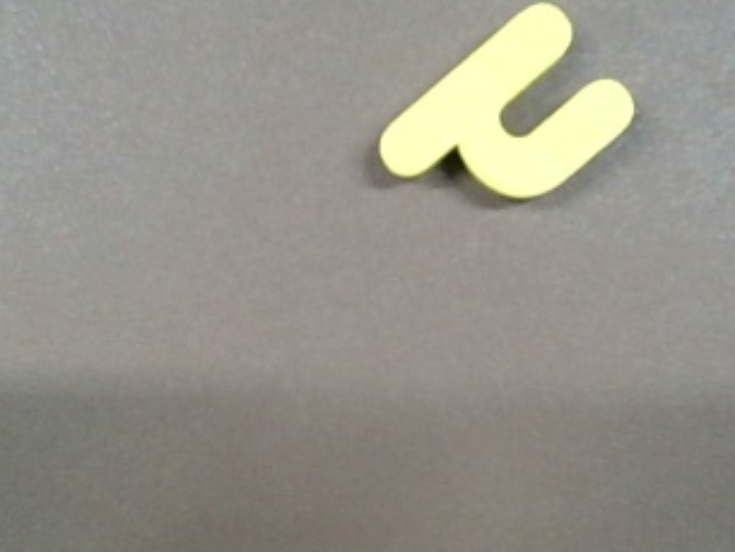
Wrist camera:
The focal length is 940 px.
**The spot at pixel (145, 37) — depth?**
about 5.8 inches

**What's the z-distance of the spot at pixel (63, 218) from the camera?**
about 5.9 inches

**So how far is the spot at pixel (63, 218) from the spot at pixel (485, 307)?**
about 2.7 inches

**Estimate the distance from the camera to the spot at pixel (177, 210).**
about 5.8 inches

**Is the spot at pixel (639, 360) out past 12 inches from the camera?**
no

